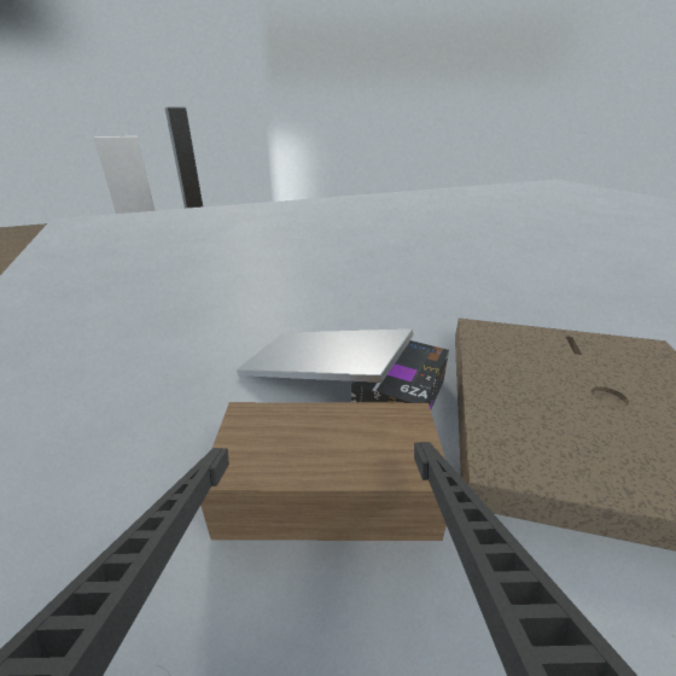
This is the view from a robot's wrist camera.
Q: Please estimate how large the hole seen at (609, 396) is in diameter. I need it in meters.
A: 0.02 meters
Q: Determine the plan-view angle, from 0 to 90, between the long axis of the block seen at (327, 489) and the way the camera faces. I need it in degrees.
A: 90°
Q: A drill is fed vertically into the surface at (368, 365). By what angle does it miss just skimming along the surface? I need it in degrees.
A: 73°
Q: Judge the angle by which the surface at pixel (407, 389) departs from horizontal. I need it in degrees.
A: 0°
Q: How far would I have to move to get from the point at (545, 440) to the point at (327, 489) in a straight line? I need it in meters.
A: 0.12 meters
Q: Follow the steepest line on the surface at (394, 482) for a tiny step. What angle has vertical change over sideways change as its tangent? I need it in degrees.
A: 0°
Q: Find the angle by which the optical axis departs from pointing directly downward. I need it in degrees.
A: 59°
